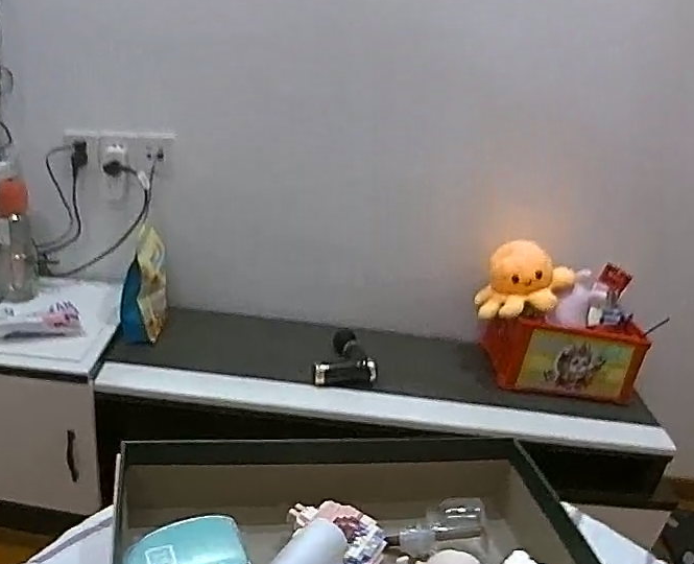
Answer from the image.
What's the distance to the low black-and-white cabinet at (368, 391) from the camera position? 47.5 inches, roughly.
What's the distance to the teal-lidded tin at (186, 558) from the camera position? 12.5 inches, roughly.
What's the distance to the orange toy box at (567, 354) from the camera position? 50.7 inches, roughly.
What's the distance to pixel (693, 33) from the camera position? 50.0 inches, roughly.
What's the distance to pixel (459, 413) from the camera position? 46.8 inches, roughly.
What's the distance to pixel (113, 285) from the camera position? 54.3 inches, roughly.
